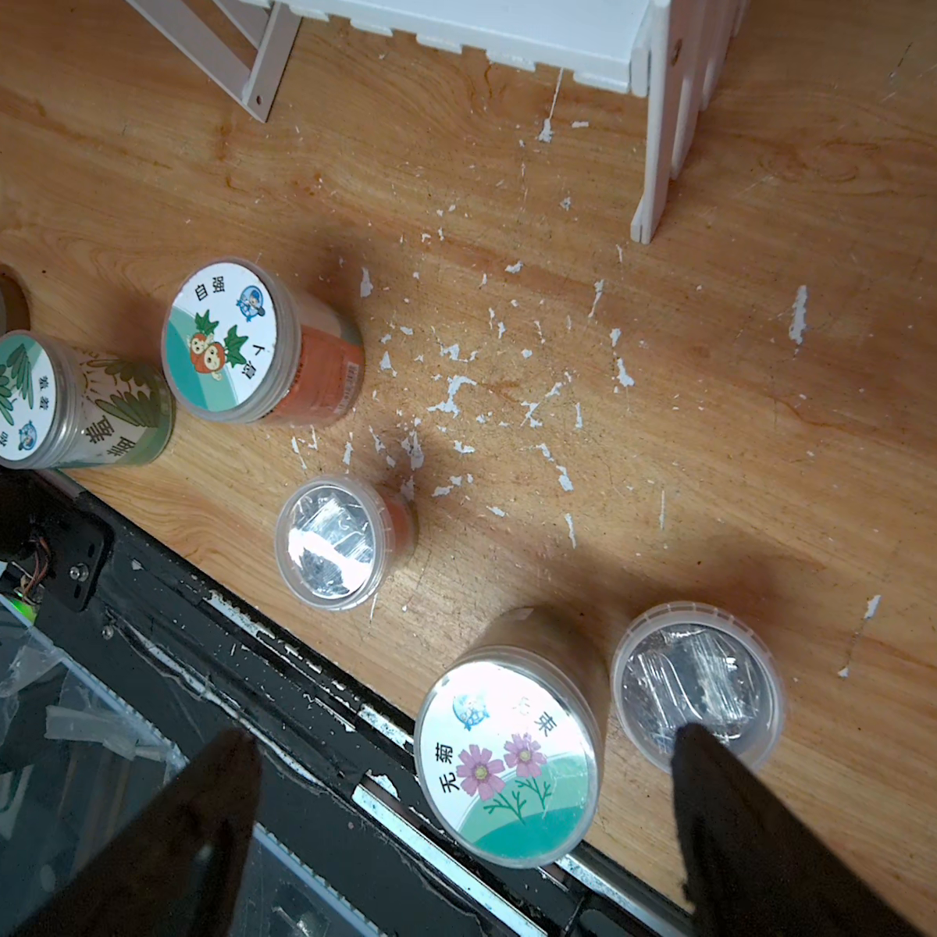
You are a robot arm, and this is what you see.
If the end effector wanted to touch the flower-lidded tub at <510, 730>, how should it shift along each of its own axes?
right by 2.0 centimetres / down by 11.3 centimetres / forward by 9.2 centimetres

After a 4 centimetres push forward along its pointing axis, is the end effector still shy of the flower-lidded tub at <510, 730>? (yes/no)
yes

